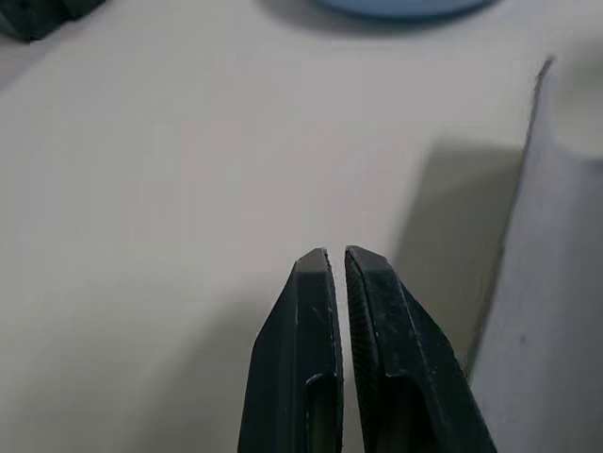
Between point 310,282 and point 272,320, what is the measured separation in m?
0.011

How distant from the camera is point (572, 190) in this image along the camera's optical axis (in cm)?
14.7

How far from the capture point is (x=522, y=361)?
0.388ft

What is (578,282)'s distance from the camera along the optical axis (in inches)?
5.07

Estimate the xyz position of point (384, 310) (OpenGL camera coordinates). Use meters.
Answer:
(0.015, -0.016, -0.069)

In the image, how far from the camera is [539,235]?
139 millimetres

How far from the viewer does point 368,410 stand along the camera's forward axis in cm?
6.5

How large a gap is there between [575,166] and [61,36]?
0.352 metres

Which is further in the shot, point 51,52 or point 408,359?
point 51,52

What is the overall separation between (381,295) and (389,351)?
0.013 meters

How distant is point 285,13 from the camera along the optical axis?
0.243 meters

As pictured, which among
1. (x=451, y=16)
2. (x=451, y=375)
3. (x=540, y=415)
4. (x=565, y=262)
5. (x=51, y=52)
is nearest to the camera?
(x=451, y=375)

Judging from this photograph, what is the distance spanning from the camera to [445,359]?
62 millimetres

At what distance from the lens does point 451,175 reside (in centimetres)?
16.0

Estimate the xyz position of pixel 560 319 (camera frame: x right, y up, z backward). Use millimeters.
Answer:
(87, -31, -123)

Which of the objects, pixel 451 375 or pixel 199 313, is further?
pixel 199 313

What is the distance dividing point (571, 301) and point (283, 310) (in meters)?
0.110

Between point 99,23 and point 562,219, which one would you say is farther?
point 99,23

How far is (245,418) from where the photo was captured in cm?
5.6

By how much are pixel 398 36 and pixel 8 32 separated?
29.6 centimetres

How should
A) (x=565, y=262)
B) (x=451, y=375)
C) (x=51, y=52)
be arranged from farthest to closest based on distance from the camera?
(x=51, y=52) → (x=565, y=262) → (x=451, y=375)

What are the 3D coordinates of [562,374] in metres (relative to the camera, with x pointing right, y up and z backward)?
(0.082, -0.046, -0.115)
